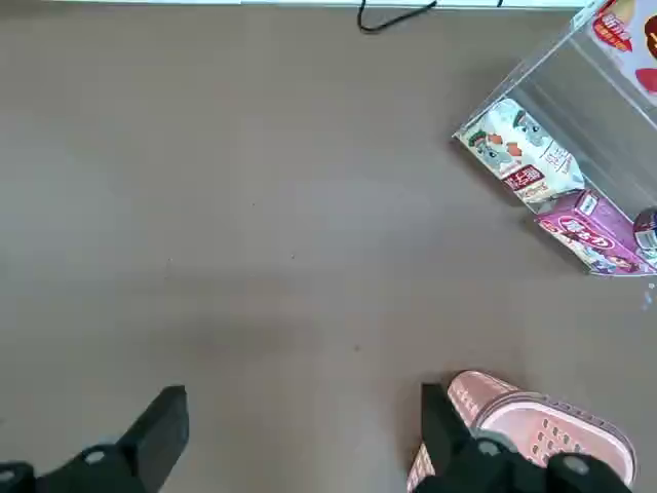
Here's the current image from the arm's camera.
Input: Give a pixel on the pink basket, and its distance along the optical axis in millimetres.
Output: 535,432, 623 mm
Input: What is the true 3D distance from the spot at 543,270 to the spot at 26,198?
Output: Approximately 812 mm.
